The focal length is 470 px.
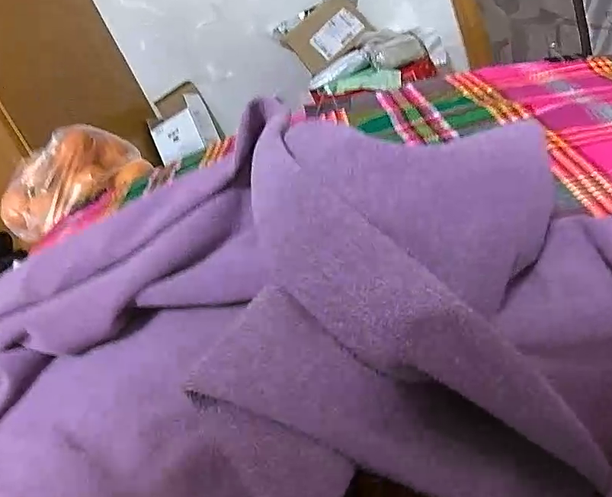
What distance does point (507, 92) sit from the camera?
380 millimetres

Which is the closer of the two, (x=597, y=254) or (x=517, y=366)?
(x=517, y=366)

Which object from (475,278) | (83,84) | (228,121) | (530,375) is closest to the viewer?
(530,375)

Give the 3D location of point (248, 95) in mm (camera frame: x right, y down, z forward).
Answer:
(-169, -470, 1367)

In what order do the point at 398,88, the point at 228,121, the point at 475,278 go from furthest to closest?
1. the point at 228,121
2. the point at 398,88
3. the point at 475,278

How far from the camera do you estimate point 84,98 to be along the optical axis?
111.8cm

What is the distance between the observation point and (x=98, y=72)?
1.192m

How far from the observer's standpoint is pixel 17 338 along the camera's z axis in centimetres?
24.9

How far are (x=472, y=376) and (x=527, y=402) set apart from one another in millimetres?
15

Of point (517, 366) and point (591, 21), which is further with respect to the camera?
point (591, 21)

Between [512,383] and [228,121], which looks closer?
[512,383]

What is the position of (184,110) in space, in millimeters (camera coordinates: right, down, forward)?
(-348, -412, 1300)

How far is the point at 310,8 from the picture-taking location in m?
1.183

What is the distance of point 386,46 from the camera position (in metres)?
1.010

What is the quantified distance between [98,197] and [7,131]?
0.515 metres

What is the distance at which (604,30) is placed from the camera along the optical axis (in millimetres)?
1237

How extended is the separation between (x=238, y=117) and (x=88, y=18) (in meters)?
0.577

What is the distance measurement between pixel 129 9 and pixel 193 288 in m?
1.346

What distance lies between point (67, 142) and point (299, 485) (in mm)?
792

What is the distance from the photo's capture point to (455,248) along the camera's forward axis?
0.155 m

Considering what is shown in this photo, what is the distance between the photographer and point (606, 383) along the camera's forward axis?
116 millimetres

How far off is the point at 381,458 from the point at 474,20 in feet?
4.274

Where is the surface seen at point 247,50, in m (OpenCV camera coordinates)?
(-0.167, -0.590, 1.288)
